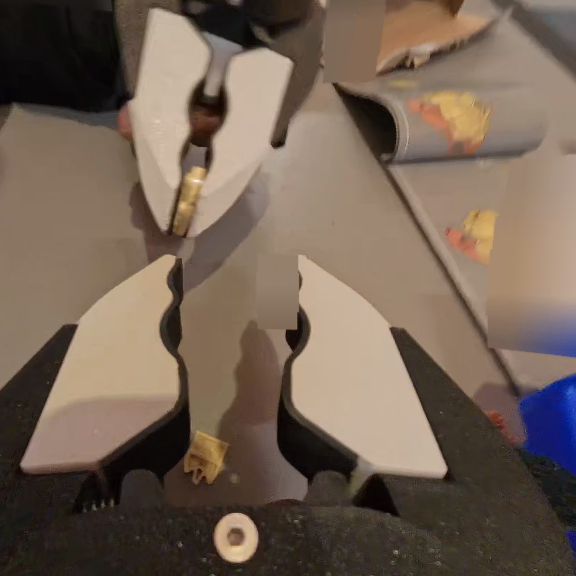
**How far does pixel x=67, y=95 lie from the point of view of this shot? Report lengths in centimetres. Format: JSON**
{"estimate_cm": 27.3}

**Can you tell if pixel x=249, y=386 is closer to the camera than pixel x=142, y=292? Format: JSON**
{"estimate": false}

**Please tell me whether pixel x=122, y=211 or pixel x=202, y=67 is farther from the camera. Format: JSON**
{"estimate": "pixel x=122, y=211"}

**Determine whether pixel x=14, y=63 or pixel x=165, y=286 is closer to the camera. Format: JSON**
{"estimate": "pixel x=165, y=286"}

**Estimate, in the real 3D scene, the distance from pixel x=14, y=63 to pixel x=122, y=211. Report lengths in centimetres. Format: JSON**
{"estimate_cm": 15.5}

